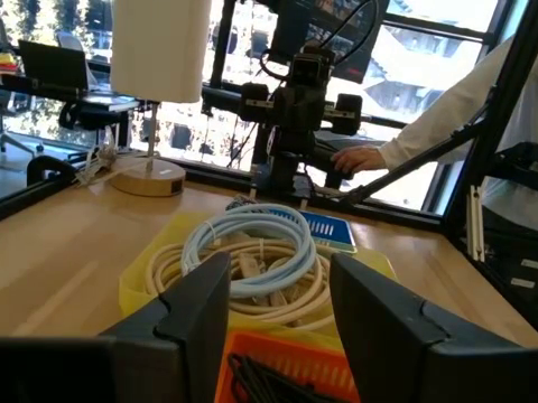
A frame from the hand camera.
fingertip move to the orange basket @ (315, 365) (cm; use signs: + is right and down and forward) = [4.2, 15.1, 11.8]
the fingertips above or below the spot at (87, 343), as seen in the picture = above
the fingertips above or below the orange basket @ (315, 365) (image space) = above
